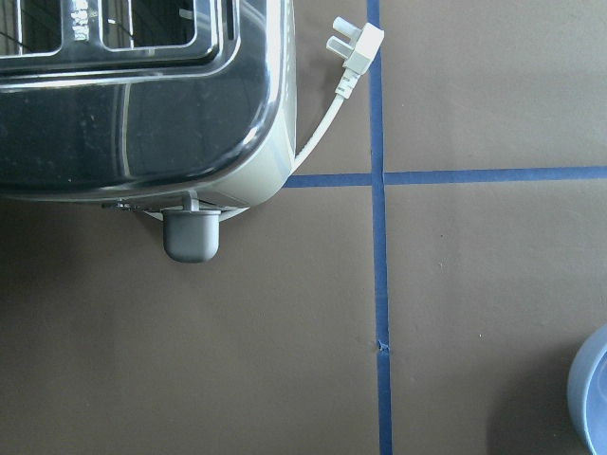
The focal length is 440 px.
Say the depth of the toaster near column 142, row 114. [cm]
It's about 16.9 centimeters away.
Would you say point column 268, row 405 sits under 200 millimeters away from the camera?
no
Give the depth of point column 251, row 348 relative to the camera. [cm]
Estimated at 35.1 centimeters.
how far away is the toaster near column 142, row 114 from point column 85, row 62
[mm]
That's roughly 31 millimeters.
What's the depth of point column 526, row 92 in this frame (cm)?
Maybe 34.9 centimeters.
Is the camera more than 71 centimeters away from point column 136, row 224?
no
